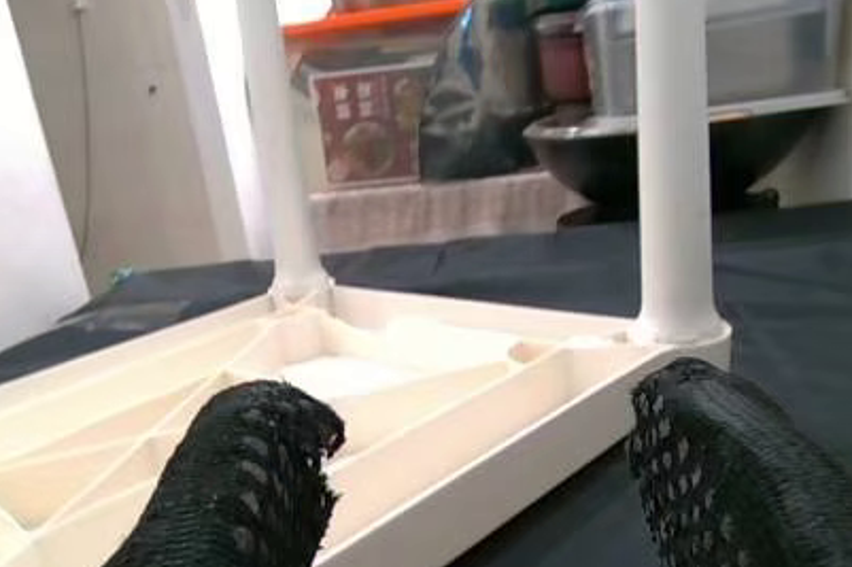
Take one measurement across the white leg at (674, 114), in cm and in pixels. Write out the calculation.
Real size ≈ 2.9 cm
Edges: (638, 114), (706, 114)
Size in pixels = 706 − 638 = 68 px
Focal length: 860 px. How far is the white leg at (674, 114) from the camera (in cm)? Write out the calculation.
Distance = focal length × real size ÷ size in pixels = 860 × 2.9 ÷ 68 = 36.7 cm
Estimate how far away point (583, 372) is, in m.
0.39
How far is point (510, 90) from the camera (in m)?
1.12
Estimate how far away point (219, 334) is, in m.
0.55
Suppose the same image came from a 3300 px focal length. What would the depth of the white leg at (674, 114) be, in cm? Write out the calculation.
Distance = focal length × real size ÷ size in pixels = 3300 × 2.9 ÷ 68 = 140.7 cm
